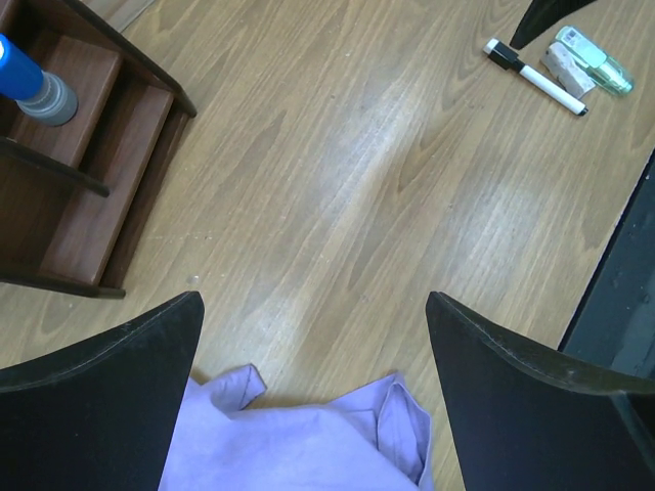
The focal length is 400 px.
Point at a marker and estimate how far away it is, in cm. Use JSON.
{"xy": [501, 53], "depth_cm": 36.9}
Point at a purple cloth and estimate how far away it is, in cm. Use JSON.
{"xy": [364, 440], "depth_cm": 30.3}
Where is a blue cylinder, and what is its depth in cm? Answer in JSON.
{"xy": [22, 76], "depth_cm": 23.7}
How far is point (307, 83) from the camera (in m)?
0.380
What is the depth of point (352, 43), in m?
0.386
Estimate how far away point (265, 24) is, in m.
0.390
